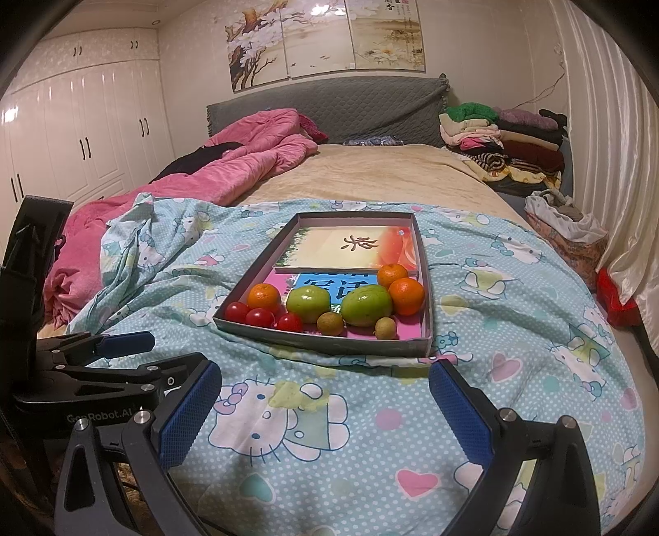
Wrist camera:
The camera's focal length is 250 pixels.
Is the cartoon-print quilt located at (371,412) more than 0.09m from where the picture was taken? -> yes
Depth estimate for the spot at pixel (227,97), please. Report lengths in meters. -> 1.805m
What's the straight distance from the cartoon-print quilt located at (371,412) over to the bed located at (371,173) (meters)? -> 0.832m
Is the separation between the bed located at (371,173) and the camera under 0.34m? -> no
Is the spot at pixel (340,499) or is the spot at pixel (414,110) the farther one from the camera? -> the spot at pixel (414,110)
